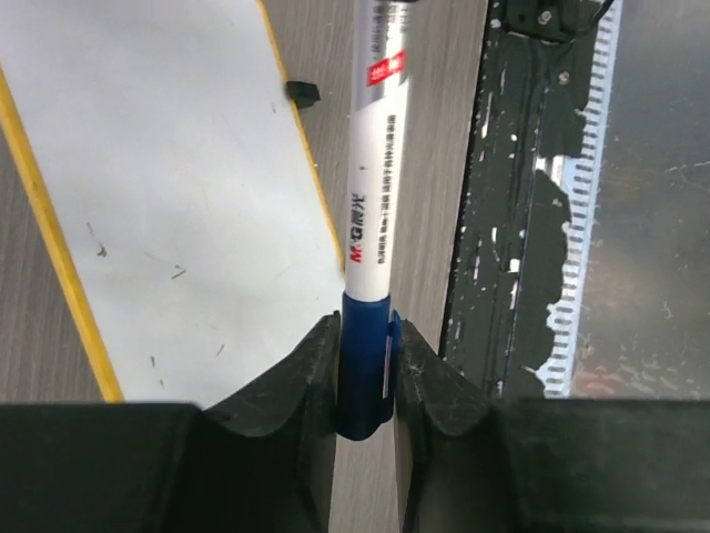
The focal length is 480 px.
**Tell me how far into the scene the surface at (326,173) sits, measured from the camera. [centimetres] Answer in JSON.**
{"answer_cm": 39.6}

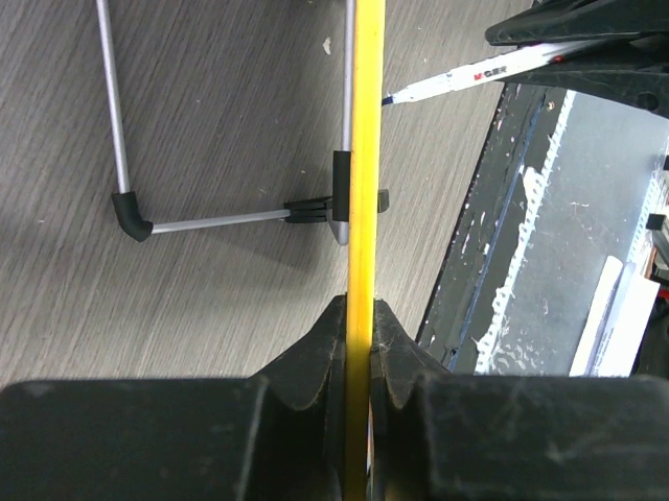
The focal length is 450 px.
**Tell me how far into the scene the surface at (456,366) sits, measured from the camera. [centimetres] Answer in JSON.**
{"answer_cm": 44.2}

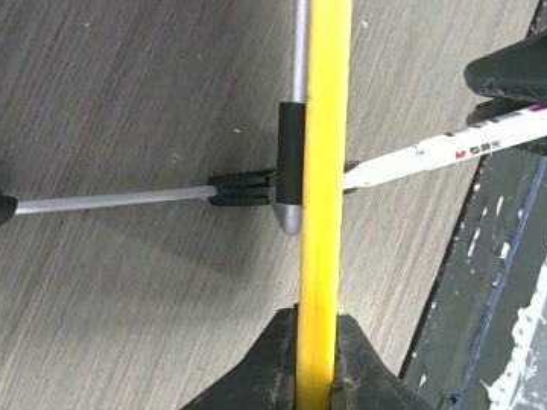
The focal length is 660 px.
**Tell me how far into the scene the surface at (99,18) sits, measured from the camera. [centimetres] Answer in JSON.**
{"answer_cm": 25.9}

